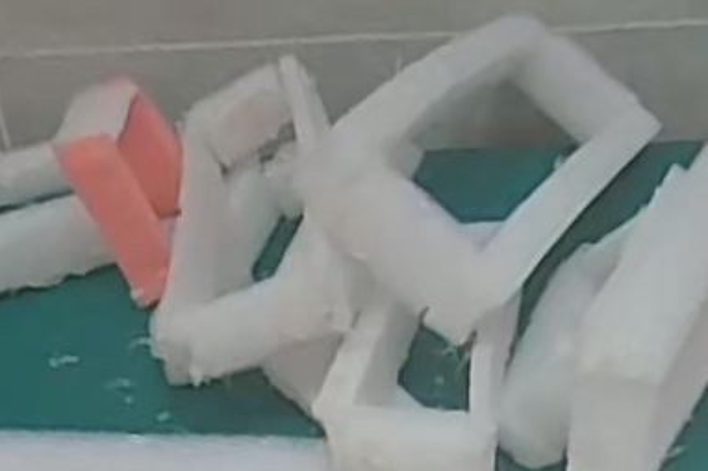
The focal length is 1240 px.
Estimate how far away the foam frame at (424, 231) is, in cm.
56.1
